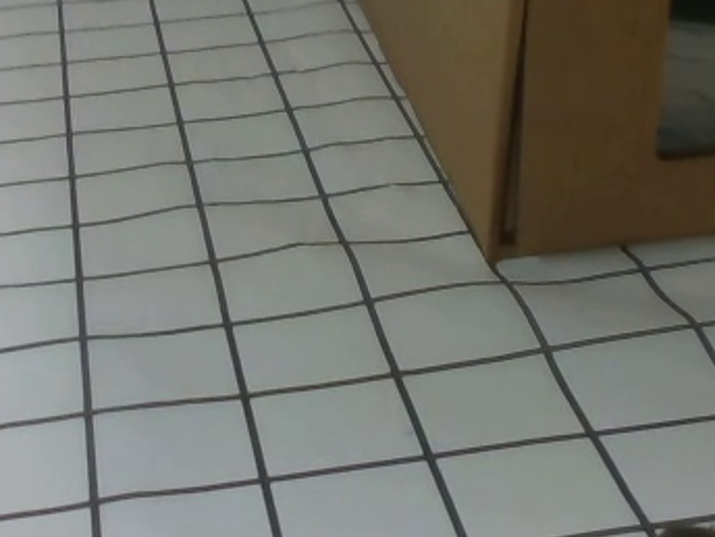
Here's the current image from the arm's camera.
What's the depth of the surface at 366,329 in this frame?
33.7 centimeters
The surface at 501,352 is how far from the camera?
32.8 centimeters
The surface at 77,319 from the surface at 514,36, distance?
13.8 centimeters
